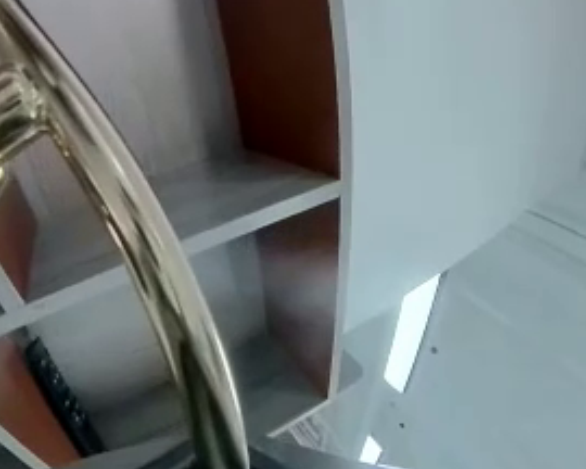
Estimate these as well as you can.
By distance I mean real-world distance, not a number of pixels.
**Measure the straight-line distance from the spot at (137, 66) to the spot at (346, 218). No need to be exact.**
around 20cm

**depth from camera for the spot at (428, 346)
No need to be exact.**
around 249cm

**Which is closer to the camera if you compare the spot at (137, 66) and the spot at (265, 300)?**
the spot at (137, 66)

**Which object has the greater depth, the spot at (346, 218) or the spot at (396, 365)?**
the spot at (396, 365)

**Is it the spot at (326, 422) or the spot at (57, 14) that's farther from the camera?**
the spot at (326, 422)

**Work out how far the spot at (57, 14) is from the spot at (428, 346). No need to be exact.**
around 281cm

